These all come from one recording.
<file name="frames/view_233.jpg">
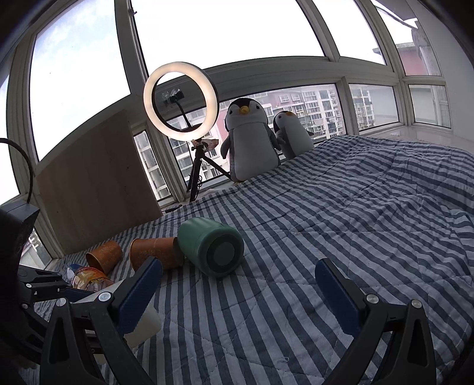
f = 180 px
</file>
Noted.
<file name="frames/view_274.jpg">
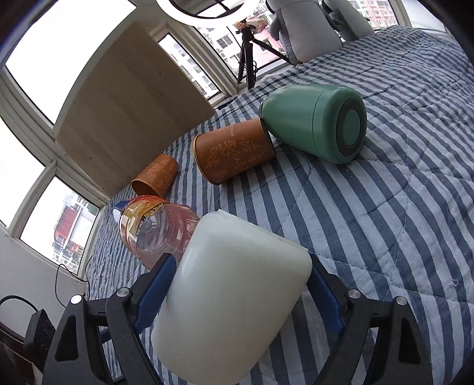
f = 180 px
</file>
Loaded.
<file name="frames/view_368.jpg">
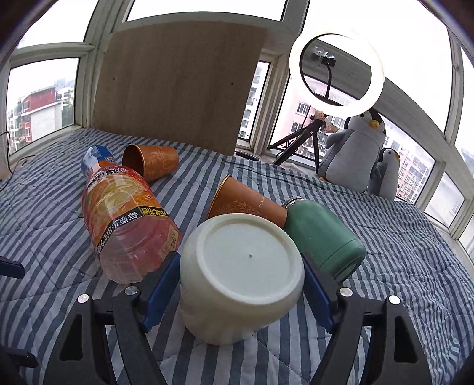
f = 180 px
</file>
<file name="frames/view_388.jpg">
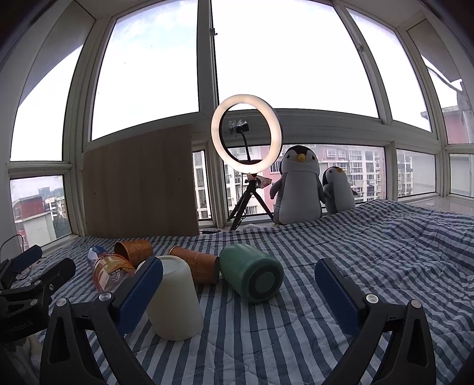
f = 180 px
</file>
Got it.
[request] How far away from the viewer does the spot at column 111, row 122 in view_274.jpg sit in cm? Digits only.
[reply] 43.7
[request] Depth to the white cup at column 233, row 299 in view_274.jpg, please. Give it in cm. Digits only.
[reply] 7.4
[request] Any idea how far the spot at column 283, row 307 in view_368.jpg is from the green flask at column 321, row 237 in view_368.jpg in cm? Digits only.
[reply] 12.5
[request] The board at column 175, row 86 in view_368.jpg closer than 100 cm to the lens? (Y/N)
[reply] Y
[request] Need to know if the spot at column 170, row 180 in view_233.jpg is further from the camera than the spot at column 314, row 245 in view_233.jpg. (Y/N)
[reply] Y
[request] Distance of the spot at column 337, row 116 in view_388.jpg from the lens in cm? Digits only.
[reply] 65.8
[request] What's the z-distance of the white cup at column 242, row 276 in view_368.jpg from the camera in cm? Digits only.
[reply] 7.7
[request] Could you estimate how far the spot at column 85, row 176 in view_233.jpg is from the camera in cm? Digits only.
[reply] 48.6
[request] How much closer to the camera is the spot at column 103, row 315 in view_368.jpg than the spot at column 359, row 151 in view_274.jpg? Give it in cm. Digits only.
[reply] 9.8
